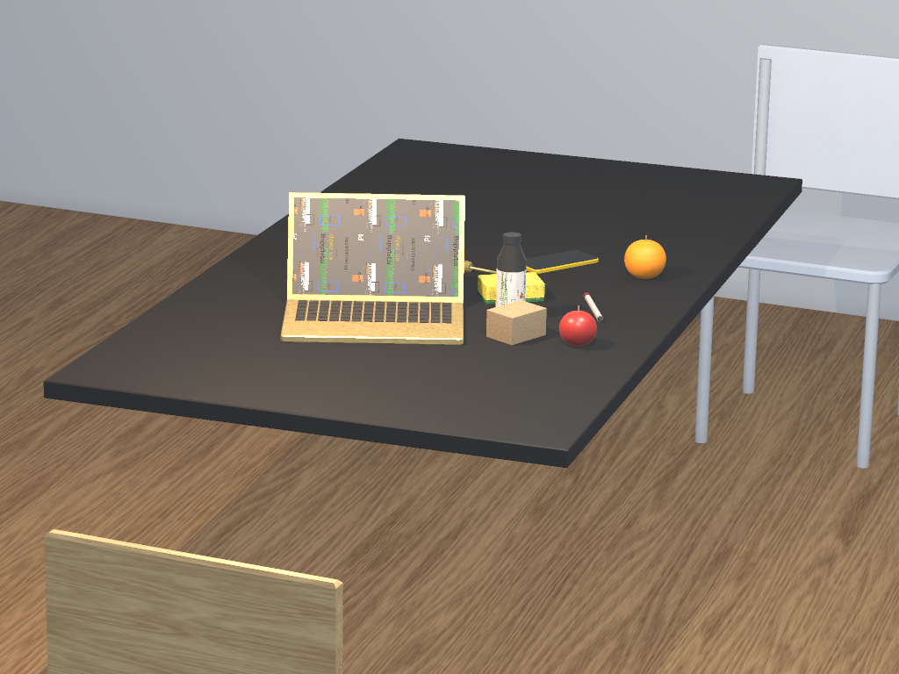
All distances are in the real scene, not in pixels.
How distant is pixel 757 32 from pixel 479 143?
0.850 m

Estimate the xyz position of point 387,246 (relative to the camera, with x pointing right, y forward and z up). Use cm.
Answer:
(-10.7, 499.3, 15.6)

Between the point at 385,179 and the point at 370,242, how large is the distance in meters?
0.818

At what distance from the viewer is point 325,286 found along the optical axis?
4.988m

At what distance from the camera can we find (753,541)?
19.951ft

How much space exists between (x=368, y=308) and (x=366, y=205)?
7.32 inches

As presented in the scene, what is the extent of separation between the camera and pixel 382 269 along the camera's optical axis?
16.372ft

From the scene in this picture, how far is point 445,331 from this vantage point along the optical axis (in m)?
4.834

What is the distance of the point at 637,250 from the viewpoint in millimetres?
5147

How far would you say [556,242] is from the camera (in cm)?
539.0

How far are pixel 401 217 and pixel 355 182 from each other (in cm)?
78.4

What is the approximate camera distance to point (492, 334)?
15.861ft

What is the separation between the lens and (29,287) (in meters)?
7.685

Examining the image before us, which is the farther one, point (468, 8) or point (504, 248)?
point (468, 8)

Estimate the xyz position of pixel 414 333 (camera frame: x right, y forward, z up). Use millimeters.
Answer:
(-58, 4822, 7)

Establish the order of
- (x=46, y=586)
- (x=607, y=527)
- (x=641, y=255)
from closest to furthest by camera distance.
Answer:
(x=46, y=586) → (x=641, y=255) → (x=607, y=527)

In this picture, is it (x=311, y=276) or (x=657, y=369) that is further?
(x=657, y=369)
